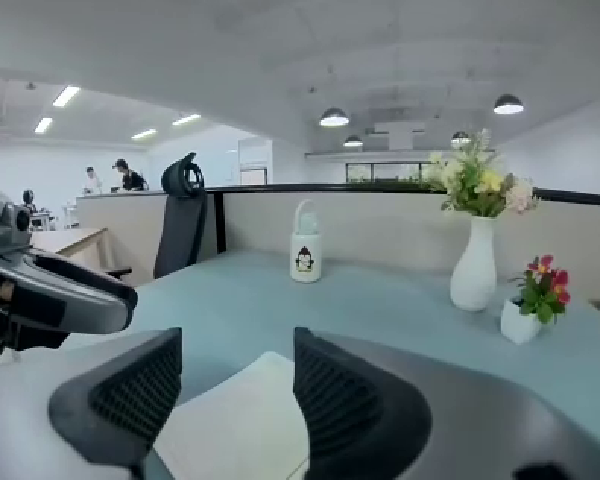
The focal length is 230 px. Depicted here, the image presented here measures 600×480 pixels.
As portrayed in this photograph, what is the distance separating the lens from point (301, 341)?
0.303 ft

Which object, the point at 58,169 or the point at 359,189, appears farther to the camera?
the point at 58,169

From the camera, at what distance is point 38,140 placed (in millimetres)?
2603

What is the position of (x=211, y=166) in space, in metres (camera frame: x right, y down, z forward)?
(-2.199, -1.894, 5.350)

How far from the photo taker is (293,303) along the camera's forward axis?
0.517m

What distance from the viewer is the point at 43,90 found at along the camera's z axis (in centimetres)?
175.1

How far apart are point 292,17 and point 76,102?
4260 millimetres

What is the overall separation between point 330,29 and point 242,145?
11.093 feet

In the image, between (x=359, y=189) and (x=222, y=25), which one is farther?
(x=222, y=25)

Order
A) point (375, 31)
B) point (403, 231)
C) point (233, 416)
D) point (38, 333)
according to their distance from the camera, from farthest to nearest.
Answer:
1. point (375, 31)
2. point (403, 231)
3. point (233, 416)
4. point (38, 333)

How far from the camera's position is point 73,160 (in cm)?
337.1

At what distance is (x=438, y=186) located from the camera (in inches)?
19.14

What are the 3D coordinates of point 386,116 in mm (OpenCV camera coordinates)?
(2430, -3173, 5667)

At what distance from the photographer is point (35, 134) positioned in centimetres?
246.8

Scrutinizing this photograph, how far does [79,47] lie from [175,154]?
13.849ft

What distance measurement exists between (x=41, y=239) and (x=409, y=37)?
5295mm

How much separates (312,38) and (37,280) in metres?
4.393

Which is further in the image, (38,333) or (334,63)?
(334,63)

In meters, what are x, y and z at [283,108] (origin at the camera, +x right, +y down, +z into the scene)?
(-0.258, -2.925, 4.678)

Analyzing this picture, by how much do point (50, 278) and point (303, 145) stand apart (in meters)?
6.501

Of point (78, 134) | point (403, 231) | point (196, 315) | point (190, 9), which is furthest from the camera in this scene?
point (78, 134)

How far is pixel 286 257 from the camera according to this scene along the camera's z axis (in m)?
0.822

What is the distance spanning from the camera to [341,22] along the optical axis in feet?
8.800
